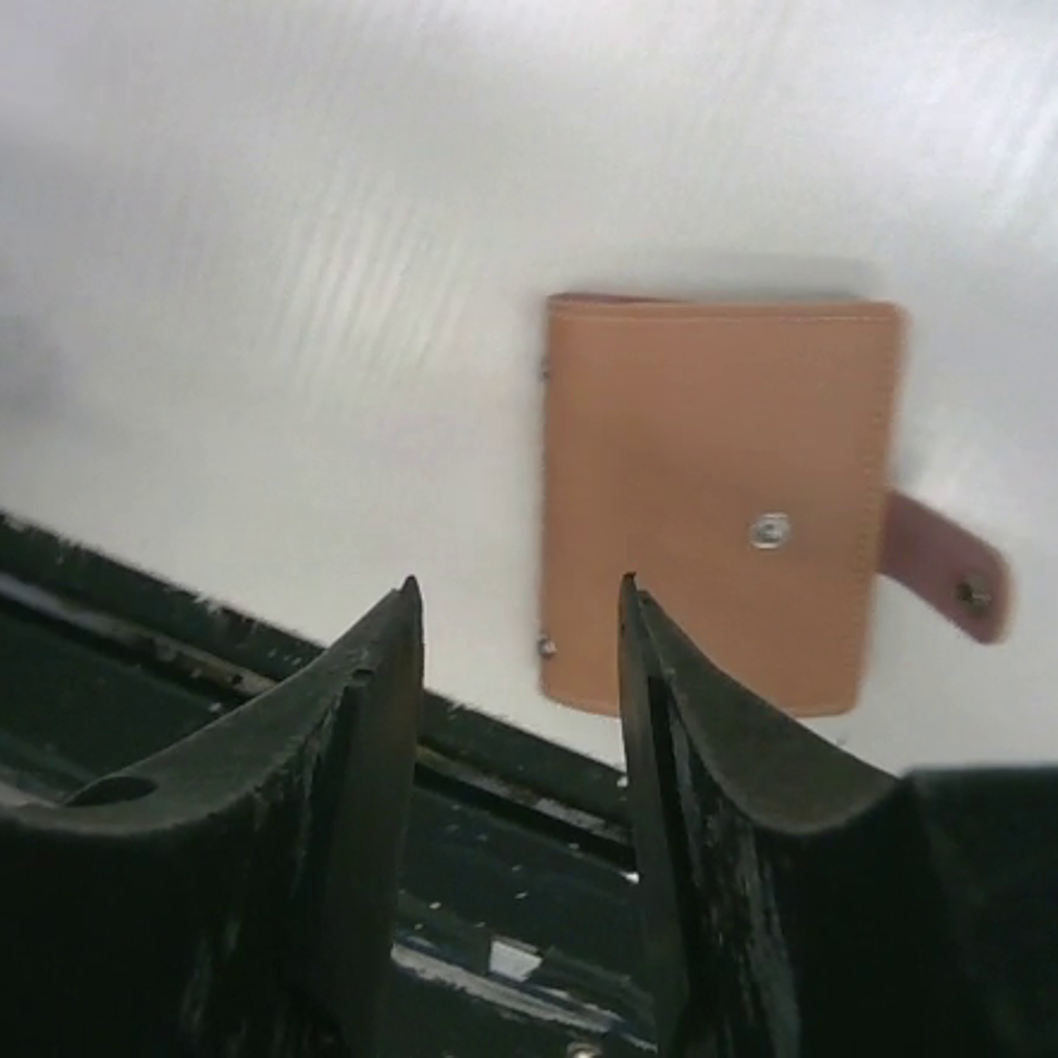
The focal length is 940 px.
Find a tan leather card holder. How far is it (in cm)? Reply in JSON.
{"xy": [718, 432], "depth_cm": 20.9}
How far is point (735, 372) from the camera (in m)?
0.204
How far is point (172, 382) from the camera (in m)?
0.242
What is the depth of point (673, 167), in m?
0.207
